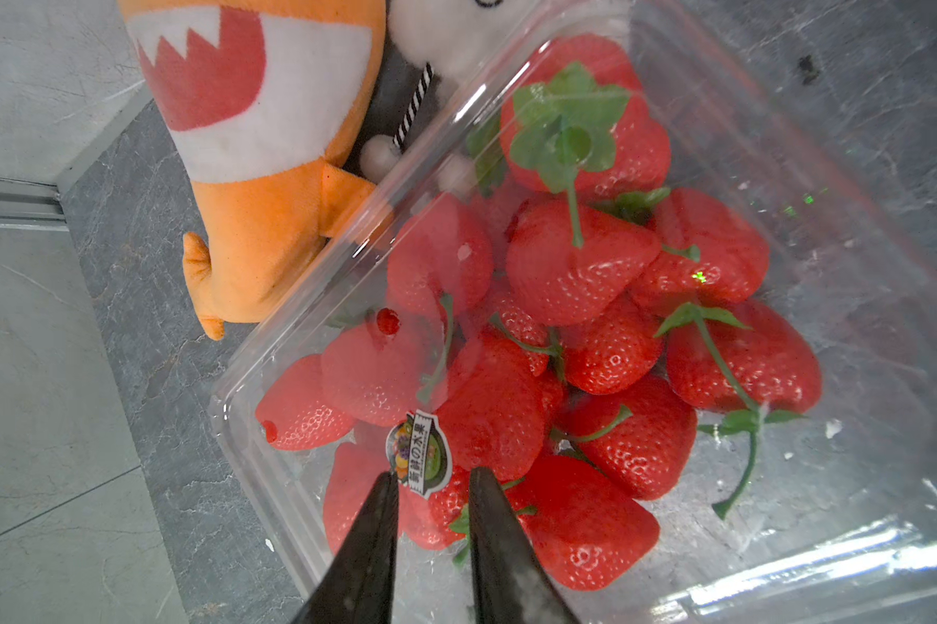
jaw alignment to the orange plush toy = left by 6 centimeters and up by 10 centimeters
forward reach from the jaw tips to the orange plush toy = 8 centimeters
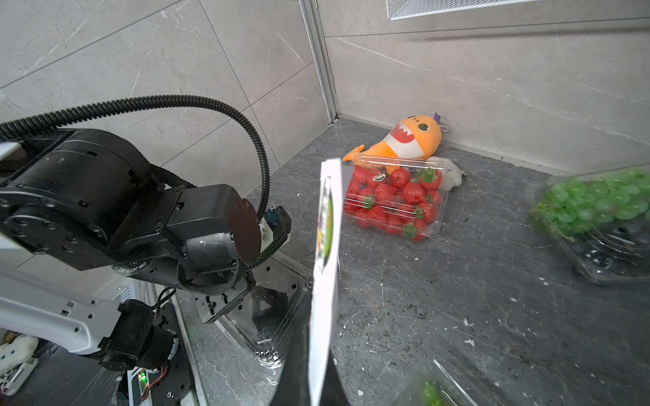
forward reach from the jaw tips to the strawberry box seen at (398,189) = 36 centimeters
